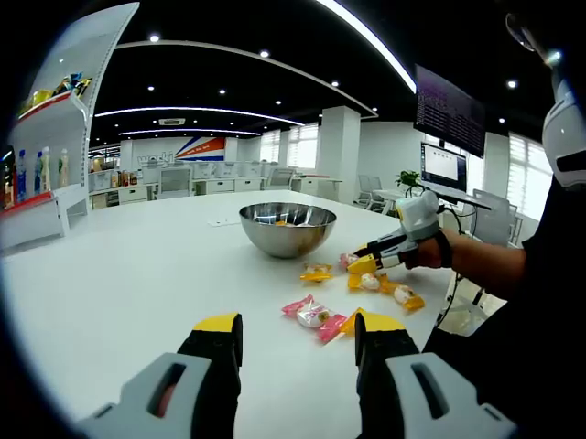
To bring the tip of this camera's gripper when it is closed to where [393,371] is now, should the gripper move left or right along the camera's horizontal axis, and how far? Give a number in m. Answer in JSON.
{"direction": "right", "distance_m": 0.037}

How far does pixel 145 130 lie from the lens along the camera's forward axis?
4.59 meters

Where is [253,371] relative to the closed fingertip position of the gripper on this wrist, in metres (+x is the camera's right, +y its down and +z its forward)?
(-0.042, 0.095, 0.019)

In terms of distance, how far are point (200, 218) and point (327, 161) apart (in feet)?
13.84

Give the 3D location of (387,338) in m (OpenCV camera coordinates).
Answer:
(0.043, 0.056, 0.074)

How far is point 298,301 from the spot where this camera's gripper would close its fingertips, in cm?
13.6

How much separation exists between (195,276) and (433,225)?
414mm

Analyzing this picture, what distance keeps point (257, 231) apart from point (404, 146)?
510.0 centimetres

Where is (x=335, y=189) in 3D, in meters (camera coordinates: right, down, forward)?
(0.809, -0.733, 4.195)

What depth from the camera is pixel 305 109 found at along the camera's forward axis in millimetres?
4769

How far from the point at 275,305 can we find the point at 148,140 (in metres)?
8.30

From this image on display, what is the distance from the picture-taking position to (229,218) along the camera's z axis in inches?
24.97

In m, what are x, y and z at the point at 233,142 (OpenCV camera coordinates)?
(-2.426, -2.965, 6.386)

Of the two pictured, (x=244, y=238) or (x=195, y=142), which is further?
(x=195, y=142)

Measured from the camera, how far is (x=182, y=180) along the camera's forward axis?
6.478 feet

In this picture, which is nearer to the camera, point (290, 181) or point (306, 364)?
point (306, 364)

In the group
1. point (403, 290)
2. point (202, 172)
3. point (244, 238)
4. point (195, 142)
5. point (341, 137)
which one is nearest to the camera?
point (403, 290)

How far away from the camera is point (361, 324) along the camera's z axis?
0.308 feet

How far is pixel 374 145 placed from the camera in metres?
4.73

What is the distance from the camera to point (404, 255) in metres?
0.29

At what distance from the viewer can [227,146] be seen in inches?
252.53

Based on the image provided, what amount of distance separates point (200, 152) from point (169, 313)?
7.29 meters

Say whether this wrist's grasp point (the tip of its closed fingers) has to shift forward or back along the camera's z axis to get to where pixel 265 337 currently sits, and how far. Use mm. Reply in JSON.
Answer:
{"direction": "forward", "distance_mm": 67}

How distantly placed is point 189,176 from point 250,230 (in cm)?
215.5

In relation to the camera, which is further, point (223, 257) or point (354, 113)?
point (354, 113)

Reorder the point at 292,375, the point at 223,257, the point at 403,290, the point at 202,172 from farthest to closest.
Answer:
1. the point at 202,172
2. the point at 223,257
3. the point at 403,290
4. the point at 292,375

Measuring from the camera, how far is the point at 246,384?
0.419 feet
